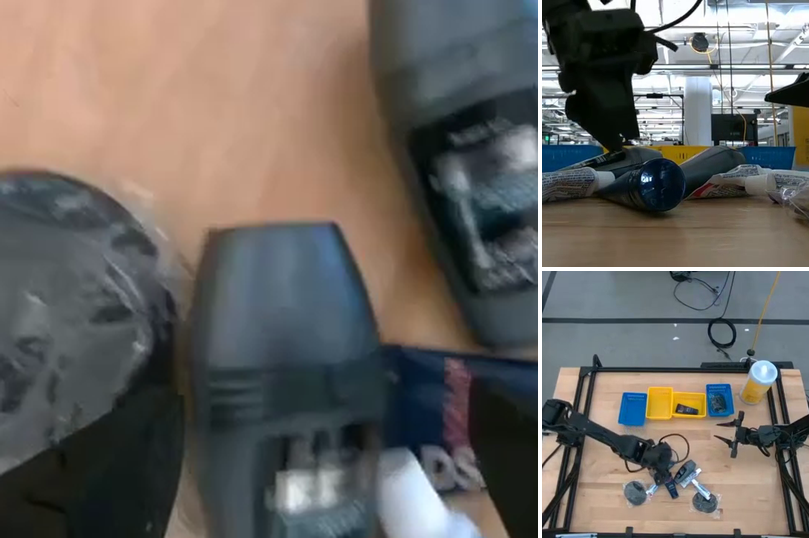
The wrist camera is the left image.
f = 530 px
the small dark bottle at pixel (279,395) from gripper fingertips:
10 millimetres
